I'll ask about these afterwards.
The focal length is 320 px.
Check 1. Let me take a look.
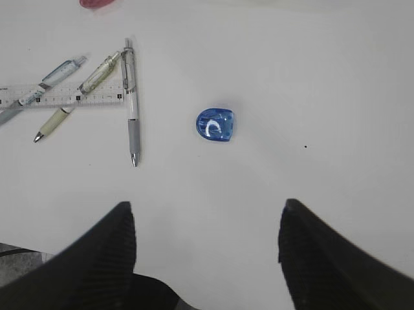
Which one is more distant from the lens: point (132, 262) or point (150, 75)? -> Point (150, 75).
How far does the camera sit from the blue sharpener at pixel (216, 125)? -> 34.7 cm.
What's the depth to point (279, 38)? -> 35.7 cm.
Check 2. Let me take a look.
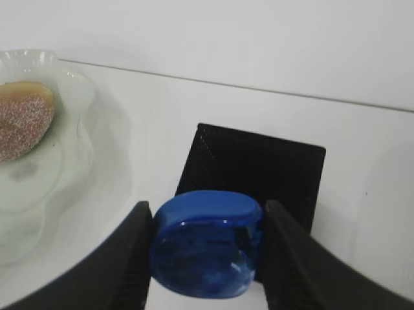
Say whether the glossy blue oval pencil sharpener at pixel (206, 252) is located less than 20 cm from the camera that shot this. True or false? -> True.
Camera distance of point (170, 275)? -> 10.3 cm.
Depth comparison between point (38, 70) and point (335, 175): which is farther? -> Point (38, 70).
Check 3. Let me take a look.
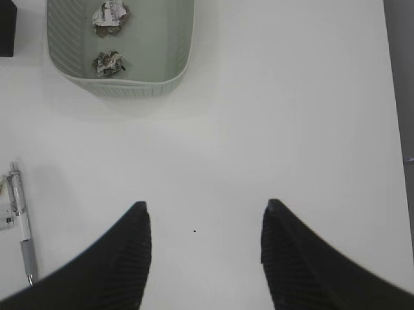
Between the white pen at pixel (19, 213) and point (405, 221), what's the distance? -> 50.4 cm.
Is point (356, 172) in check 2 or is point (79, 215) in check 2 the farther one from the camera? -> Point (79, 215) in check 2.
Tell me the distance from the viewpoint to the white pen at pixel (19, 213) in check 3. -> 38.3 cm.
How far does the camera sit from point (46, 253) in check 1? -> 39.5 cm.
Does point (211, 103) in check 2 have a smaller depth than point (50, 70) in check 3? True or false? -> True.
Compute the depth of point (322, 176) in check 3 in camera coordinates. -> 44.1 cm.
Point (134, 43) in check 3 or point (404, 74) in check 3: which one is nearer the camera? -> Point (134, 43) in check 3.
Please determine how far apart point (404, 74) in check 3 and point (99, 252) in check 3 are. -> 65.1 cm.
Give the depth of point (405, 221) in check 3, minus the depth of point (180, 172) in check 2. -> 14.9 cm.
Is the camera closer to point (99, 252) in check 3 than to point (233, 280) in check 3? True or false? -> True.
